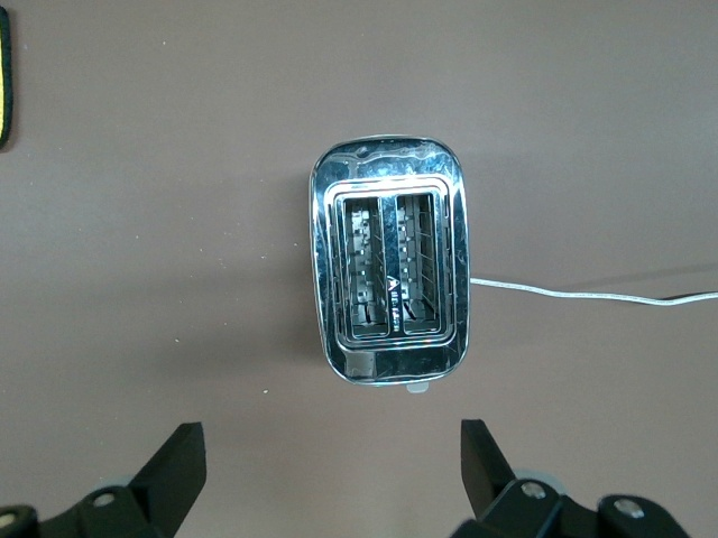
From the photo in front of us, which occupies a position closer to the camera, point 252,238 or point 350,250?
point 350,250

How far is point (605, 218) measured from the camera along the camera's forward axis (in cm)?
60.5

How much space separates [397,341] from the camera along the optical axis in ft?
1.45

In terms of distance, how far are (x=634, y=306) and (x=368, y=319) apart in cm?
41.2

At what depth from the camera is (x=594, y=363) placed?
2.074ft

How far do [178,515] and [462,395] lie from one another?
1.826ft

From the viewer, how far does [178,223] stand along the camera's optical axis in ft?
1.94

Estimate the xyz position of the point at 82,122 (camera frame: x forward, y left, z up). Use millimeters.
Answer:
(573, 372, 198)

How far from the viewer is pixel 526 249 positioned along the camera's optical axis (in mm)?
608

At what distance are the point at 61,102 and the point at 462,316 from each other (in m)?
0.58

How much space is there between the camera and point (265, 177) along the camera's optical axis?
58.8 centimetres

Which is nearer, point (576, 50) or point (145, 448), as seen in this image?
point (576, 50)

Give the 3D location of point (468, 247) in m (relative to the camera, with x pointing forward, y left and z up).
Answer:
(0.431, -0.106, 0.024)

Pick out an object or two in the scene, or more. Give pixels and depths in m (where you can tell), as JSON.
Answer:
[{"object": "tabletop", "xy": [169, 224], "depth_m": 0.590}, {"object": "toaster", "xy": [392, 275], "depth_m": 0.437}, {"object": "mitt", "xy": [6, 79]}]

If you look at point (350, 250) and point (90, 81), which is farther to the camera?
point (90, 81)

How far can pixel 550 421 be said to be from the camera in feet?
2.11

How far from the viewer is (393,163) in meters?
0.41

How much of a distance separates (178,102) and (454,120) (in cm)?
36.9
